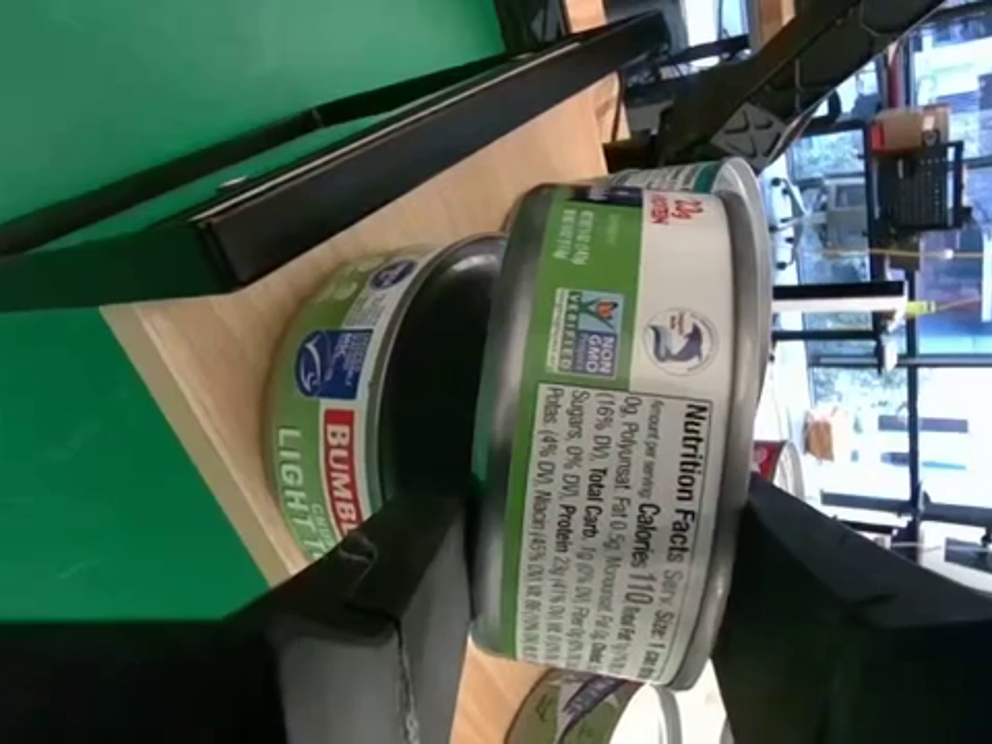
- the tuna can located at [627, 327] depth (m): 0.09
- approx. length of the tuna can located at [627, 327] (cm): 7
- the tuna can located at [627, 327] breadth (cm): 4
